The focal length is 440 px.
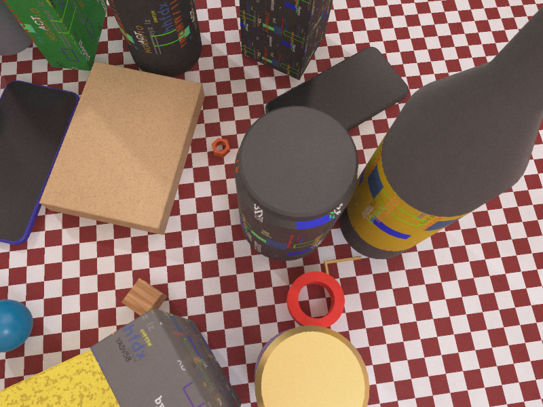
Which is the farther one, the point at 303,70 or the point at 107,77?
the point at 303,70

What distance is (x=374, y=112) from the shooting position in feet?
1.50

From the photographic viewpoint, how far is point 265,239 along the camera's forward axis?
13.68 inches

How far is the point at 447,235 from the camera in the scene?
16.89 inches

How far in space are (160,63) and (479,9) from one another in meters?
0.36

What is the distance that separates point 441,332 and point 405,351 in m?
0.04

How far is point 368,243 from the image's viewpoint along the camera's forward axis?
1.253ft

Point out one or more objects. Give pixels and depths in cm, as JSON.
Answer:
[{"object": "phone", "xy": [349, 89], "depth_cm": 46.3}, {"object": "block", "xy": [143, 298], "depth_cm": 37.7}, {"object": "nut", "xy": [218, 143], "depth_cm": 44.4}]

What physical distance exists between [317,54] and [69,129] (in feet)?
0.87

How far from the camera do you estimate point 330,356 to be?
28.8 centimetres

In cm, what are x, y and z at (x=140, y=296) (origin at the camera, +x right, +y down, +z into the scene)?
(-11.1, 7.9, 37.8)

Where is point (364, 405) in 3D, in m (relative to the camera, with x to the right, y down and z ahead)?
(0.059, 0.128, 0.282)

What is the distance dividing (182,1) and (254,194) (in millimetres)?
213

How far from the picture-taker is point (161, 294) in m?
0.38

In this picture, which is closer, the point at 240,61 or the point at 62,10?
the point at 62,10

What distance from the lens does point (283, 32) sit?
1.364 feet

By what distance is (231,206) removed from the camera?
1.410 feet

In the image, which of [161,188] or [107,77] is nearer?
[161,188]
